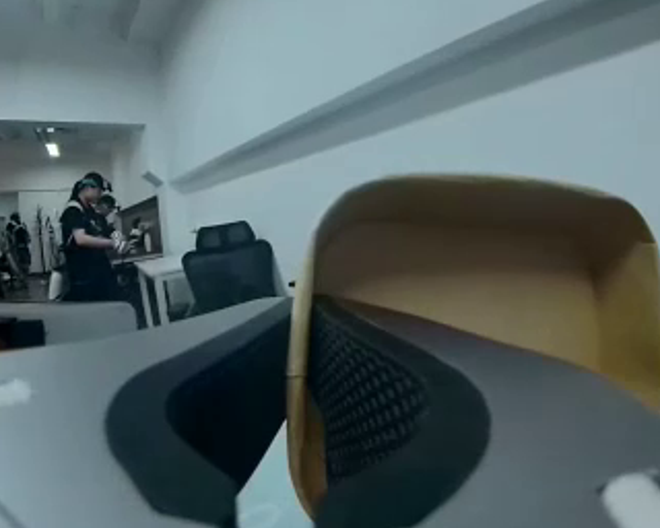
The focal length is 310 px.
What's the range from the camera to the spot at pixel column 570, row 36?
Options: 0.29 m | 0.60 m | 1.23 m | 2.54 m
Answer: 0.60 m
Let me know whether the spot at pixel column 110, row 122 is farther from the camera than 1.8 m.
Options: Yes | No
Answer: Yes
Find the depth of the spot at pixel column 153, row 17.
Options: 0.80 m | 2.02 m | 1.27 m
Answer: 2.02 m
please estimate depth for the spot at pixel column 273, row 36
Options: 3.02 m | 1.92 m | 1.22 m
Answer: 1.22 m
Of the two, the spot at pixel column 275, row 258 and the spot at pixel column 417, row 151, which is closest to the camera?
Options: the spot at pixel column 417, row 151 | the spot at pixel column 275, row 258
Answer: the spot at pixel column 417, row 151
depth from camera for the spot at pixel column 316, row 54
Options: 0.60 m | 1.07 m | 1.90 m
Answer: 1.07 m
